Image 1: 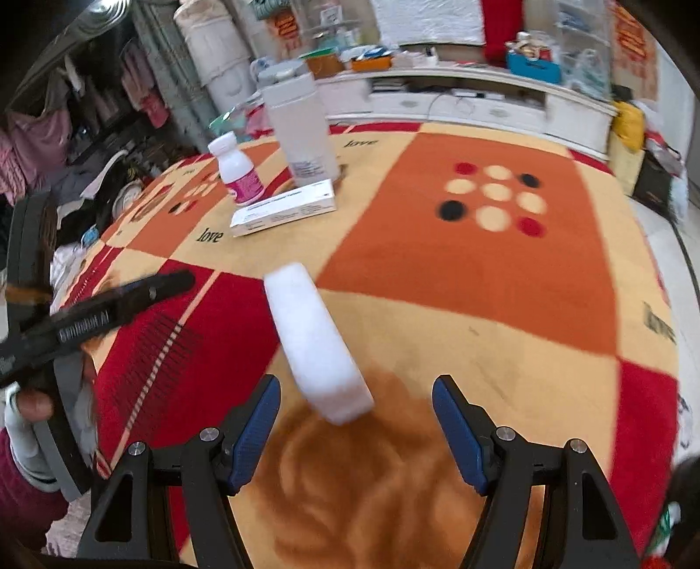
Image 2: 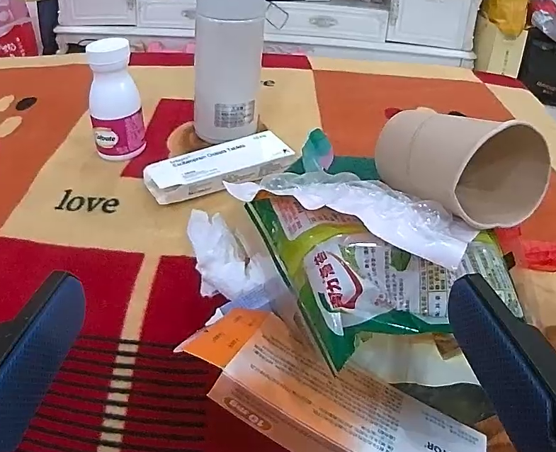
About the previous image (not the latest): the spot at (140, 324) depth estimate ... 26 centimeters
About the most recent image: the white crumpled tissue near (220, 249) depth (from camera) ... 26 centimeters
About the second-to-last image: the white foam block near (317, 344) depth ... 13 centimeters
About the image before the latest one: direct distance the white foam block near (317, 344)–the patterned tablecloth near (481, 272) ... 14 centimeters
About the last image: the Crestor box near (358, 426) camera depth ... 17 centimeters
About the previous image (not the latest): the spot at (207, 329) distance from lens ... 23 centimeters
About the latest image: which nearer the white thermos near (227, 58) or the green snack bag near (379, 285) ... the green snack bag
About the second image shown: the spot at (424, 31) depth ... 165 centimeters
